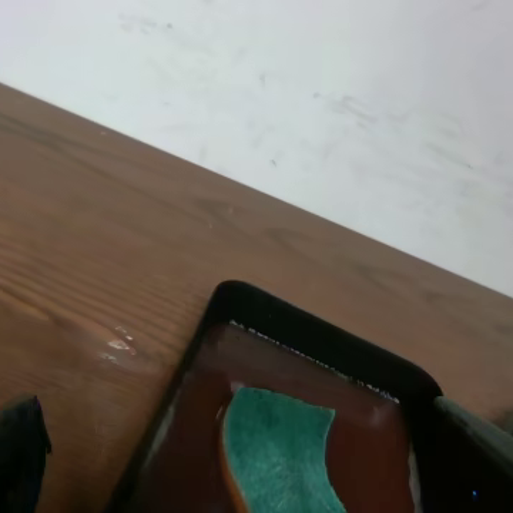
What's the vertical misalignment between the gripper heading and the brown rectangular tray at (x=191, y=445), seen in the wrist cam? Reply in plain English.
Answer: To line the gripper up with the brown rectangular tray at (x=191, y=445) in its own frame, it must move 147 millimetres down.
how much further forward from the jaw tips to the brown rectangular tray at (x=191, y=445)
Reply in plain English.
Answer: Only counting the approach direction, the brown rectangular tray at (x=191, y=445) is forward of the fingertip plane by 124 millimetres.
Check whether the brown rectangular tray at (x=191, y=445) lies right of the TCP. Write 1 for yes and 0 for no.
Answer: 0
